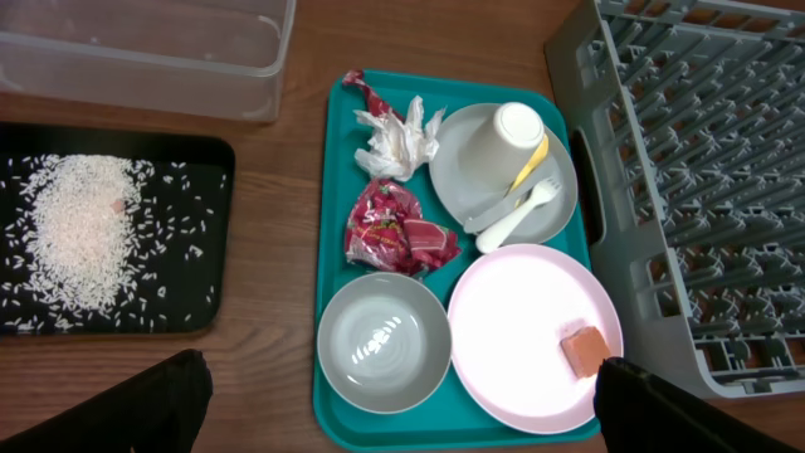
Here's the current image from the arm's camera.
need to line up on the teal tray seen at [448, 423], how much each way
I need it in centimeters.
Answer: 4.3cm to the right, then 26.6cm down.
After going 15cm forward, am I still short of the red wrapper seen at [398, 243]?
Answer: Yes.
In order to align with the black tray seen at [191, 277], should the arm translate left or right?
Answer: Left.
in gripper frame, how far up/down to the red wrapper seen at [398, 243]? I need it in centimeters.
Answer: 12.4cm down.
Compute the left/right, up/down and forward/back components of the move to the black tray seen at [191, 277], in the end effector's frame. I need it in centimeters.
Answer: 19.9cm to the left, then 13.8cm down, then 25.1cm forward.
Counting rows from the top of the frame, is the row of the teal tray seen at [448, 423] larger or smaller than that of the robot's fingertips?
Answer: Larger.
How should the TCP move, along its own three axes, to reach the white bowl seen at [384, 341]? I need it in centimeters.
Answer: 1.9cm to the left, then 19.9cm down, then 23.4cm forward.
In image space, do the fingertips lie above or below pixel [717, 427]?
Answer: Above.
